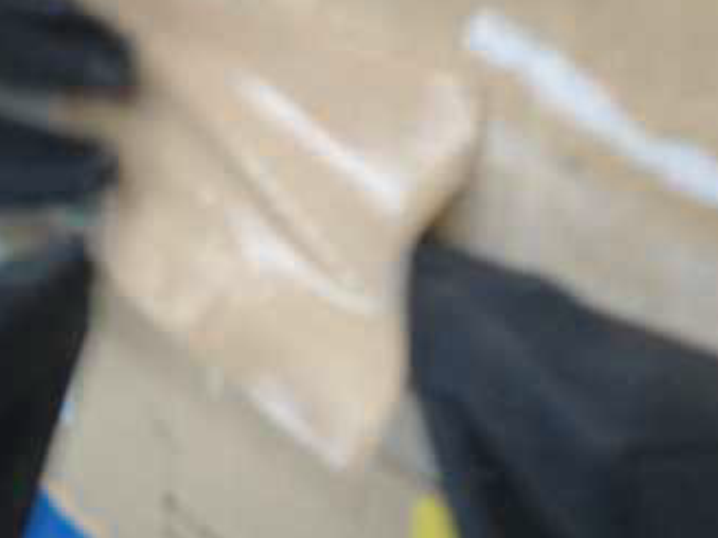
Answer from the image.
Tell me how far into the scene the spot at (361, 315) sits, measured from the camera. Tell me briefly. Maybe 14 cm.
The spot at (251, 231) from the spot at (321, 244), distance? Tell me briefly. Approximately 1 cm.
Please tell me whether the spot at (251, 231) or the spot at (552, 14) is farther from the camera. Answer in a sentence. The farther one is the spot at (251, 231).
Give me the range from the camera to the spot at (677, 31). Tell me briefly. Roughly 11 cm.
